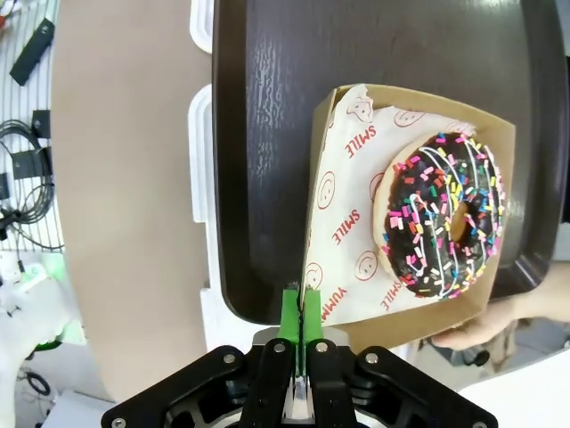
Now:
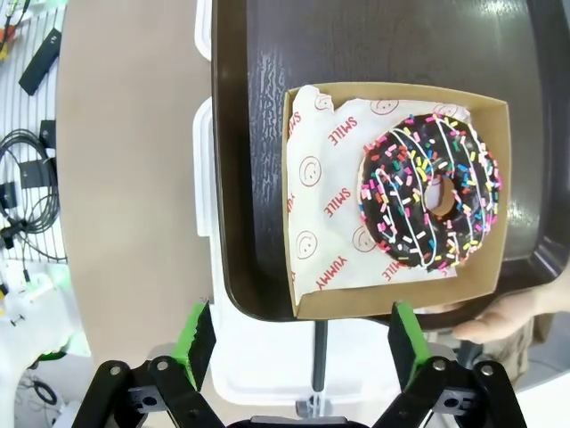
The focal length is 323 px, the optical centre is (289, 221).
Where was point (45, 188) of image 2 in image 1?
[38, 178]
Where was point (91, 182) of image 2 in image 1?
[86, 171]
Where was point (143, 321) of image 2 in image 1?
[140, 307]
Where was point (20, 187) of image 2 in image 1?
[13, 178]
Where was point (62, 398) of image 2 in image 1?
[56, 388]
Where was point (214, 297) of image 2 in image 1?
[210, 282]
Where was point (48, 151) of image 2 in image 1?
[40, 141]
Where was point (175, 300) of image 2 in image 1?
[171, 286]
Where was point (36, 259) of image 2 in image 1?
[29, 249]
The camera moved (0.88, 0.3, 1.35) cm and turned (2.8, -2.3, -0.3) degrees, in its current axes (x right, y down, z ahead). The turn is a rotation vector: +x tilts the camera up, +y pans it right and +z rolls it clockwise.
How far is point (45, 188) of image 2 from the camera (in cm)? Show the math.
In image 1: (38, 178)
Lens distortion: too large to triangulate
Estimated depth ~ 55.4 cm
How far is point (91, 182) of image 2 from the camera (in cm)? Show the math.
In image 1: (86, 171)
Lens distortion: too large to triangulate
Estimated depth ~ 41.3 cm
